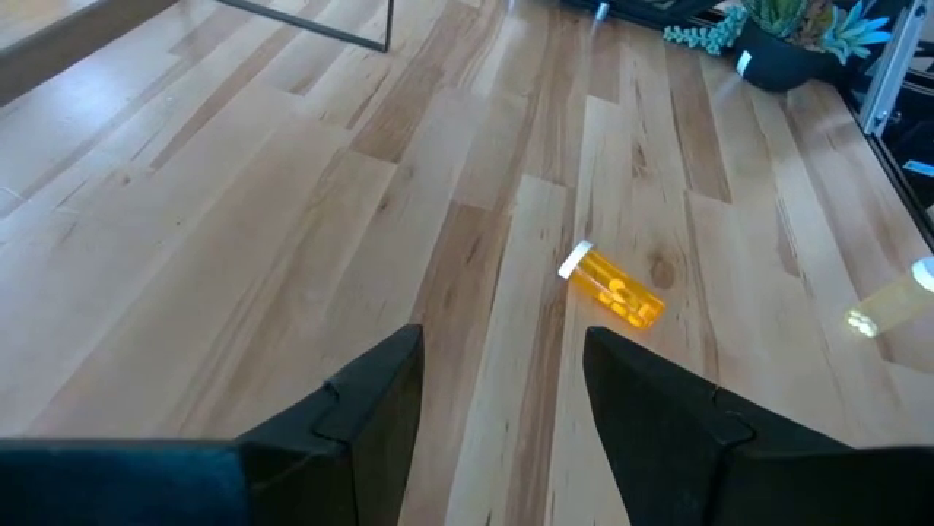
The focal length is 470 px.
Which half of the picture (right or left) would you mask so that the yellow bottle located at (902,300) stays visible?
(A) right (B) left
B
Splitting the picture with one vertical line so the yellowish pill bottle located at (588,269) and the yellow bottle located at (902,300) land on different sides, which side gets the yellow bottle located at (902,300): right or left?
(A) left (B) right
B
